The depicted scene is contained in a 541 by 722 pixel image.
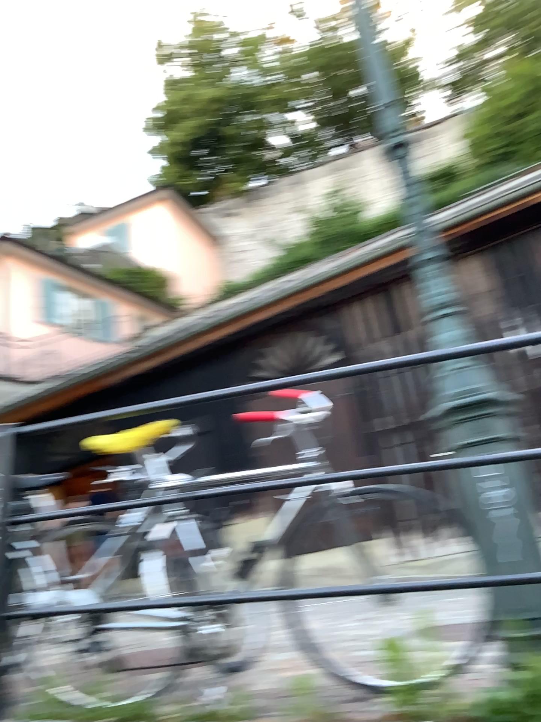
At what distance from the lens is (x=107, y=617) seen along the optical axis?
2107 millimetres

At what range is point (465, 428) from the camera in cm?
185

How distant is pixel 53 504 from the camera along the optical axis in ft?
6.55

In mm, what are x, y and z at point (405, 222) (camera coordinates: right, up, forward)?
(500, 477, 2197)

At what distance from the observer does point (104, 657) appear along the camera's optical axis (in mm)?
2883

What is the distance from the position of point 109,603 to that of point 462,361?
1.42 m

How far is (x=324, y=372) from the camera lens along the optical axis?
6.08ft

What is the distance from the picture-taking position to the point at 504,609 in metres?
1.71

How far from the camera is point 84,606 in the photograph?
212 centimetres

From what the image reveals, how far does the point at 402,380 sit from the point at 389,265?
0.51 m

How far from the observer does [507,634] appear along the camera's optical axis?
1.66m

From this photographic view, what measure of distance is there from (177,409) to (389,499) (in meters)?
0.73

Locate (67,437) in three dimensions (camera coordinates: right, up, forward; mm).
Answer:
(-697, -289, 2076)

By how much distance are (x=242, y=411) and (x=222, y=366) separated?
0.29 m

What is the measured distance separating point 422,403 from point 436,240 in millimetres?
600

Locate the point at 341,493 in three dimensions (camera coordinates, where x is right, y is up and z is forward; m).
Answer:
(0.23, -0.44, 1.89)

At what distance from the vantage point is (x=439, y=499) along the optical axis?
185 cm
